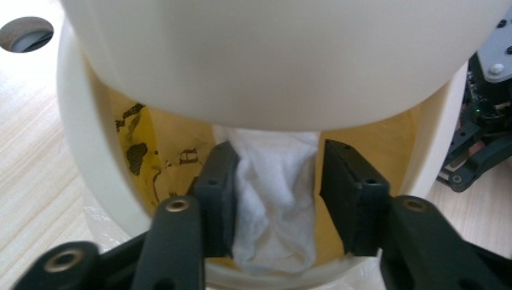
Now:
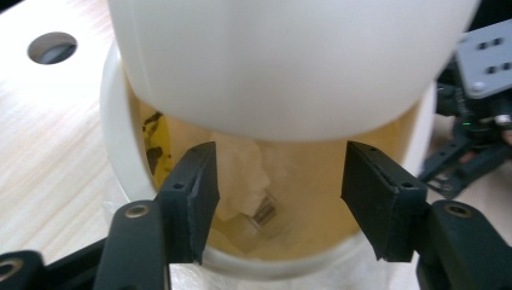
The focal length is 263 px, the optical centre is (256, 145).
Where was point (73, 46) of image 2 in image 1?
[50, 33]
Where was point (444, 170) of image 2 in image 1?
[452, 161]
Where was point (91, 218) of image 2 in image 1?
[74, 220]
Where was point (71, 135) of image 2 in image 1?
[50, 131]
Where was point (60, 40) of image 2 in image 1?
[36, 26]
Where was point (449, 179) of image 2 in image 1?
[458, 170]
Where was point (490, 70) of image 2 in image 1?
[510, 51]
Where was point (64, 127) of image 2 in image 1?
[42, 122]
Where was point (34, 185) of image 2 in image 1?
[9, 186]
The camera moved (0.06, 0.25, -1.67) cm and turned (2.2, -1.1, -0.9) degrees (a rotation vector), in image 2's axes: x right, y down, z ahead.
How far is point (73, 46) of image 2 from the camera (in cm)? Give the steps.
In image 1: (50, 33)
Lens distortion: small
Without the rotation = (50, 33) rotated by (-2.2, 1.1, 0.9) degrees = (63, 43)
Disparity in x = 63 - 73 = -10 px
Pixels from centre = 63 - 256 = -193 px
Depth = (focal length * move right - pixels from centre * move ahead) / disparity = (263 * 0.06 - (-193) * (-1.67)) / (-10) = (15.78 - 322.31) / (-10) = -306.53 / (-10) = 30.7 cm
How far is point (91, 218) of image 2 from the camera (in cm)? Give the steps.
In image 1: (74, 220)
Lens distortion: small
Without the rotation = (74, 220) rotated by (-2.2, 1.1, 0.9) degrees = (78, 227)
Disparity in x = 78 - 91 = -13 px
Pixels from centre = 78 - 256 = -178 px
Depth = (focal length * move right - pixels from centre * move ahead) / disparity = (263 * 0.06 - (-178) * (-1.67)) / (-13) = (15.78 - 297.26) / (-13) = -281.48 / (-13) = 21.7 cm
